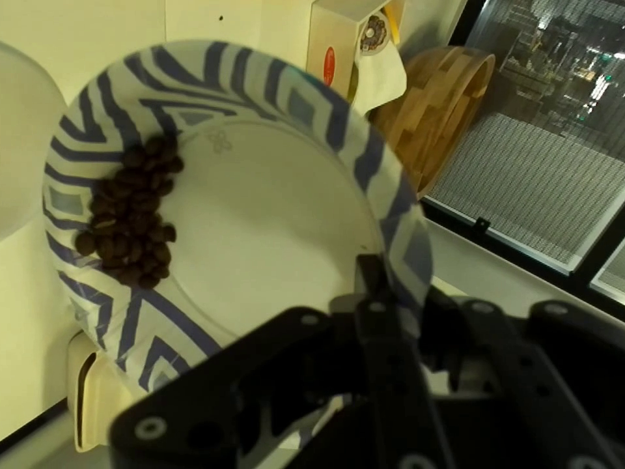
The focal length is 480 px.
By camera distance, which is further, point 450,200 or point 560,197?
point 450,200

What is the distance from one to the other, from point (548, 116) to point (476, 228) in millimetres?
302

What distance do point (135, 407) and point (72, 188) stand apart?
0.366ft

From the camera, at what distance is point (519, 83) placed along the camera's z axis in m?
1.04

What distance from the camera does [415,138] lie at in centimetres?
82.5

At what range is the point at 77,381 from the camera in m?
0.46

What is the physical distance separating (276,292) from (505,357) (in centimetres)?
11.6

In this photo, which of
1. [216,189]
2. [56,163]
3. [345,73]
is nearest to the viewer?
[56,163]

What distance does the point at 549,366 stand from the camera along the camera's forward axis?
0.10m

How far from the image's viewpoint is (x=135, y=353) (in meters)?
0.20

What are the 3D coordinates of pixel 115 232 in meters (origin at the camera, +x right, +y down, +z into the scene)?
(-0.079, -0.001, 0.189)

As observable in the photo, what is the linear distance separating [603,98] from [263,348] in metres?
1.08

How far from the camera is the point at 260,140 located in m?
0.17

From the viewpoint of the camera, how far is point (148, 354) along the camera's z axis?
0.20 m

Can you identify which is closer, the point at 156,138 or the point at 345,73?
the point at 156,138

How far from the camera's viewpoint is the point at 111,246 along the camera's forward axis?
0.19 metres

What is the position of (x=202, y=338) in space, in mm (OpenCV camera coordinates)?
(-49, 46, 210)
